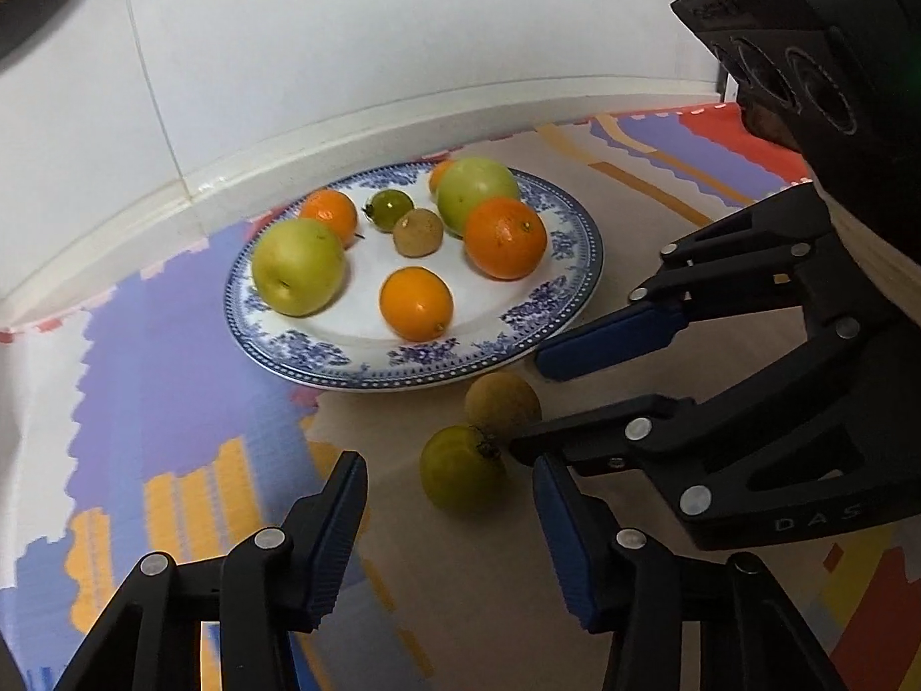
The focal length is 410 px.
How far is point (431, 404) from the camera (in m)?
0.164
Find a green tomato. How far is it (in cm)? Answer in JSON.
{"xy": [389, 205], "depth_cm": 23.7}
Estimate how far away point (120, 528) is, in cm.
12.8
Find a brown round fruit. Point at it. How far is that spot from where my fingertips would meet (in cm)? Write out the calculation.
Where the fingertips would meet: at (448, 463), depth ≈ 13.1 cm
Brown round fruit: at (419, 232), depth ≈ 21.6 cm
Forward = object depth - fingertip depth = 21.6 - 13.1 = 8.5 cm
Right of the fingertips ≈ -1.6 cm
Down from the fingertips ≈ -10.2 cm
Distance = sqrt(forward^2 + right^2 + down^2) = sqrt(8.5^2 + (-1.6)^2 + (-10.2)^2) = 13.4 cm
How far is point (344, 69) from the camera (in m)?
0.250
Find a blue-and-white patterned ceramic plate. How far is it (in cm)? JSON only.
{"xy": [344, 347], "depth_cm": 17.8}
